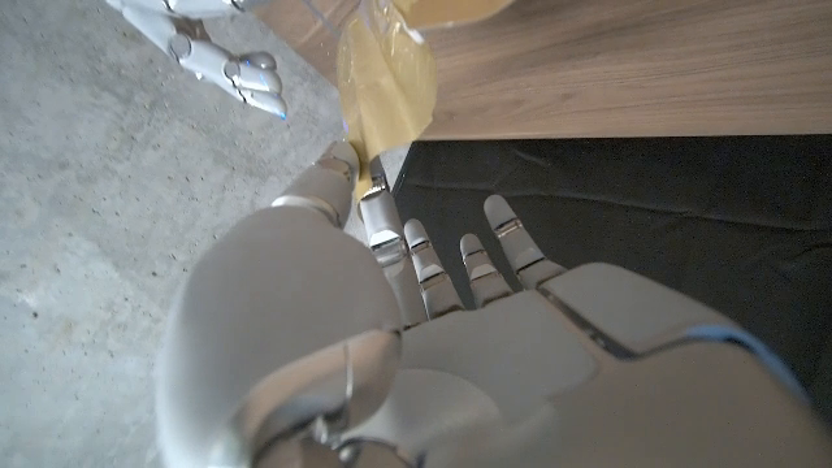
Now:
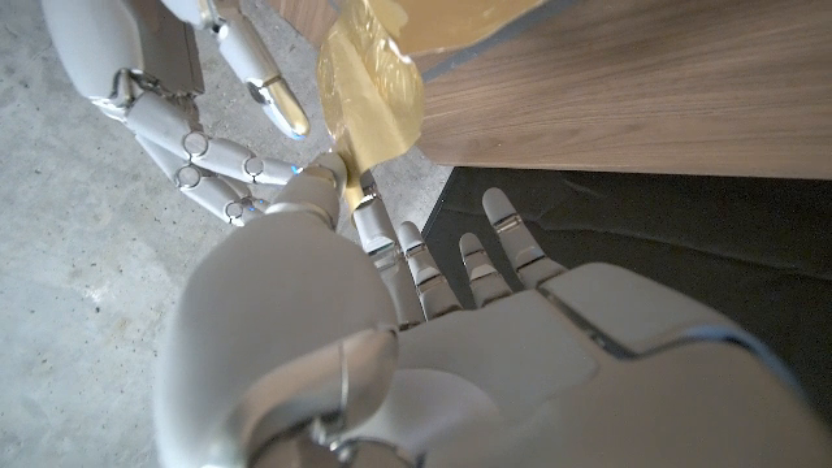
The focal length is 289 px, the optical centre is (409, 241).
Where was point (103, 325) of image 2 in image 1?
[44, 331]
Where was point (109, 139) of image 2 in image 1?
[24, 123]
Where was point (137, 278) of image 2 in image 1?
[79, 277]
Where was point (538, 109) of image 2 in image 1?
[487, 83]
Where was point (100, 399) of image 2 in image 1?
[52, 409]
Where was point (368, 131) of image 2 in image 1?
moved
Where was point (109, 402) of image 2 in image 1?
[63, 410]
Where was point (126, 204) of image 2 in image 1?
[56, 197]
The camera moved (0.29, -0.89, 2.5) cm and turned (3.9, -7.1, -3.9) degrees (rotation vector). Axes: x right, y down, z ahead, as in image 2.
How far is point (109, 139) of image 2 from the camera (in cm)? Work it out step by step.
Match in image 1: (24, 123)
Lens distortion: small, but non-square pixels can throw off triangulation
Depth ~ 58.6 cm
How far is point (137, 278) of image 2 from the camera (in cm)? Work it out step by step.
Match in image 1: (79, 277)
Lens distortion: small
Without the rotation = (79, 277) rotated by (-3.9, 7.1, 3.9) degrees = (148, 273)
Disparity in x = 148 - 137 = 11 px
Pixels from centre = 148 - 409 = -261 px
Depth = (focal length * move right - pixels from centre * move ahead) / disparity = (289 * 0.29 - (-261) * 2.5) / 11 = (83.81 - (-652.5)) / 11 = 736.31 / 11 = 66.9 cm
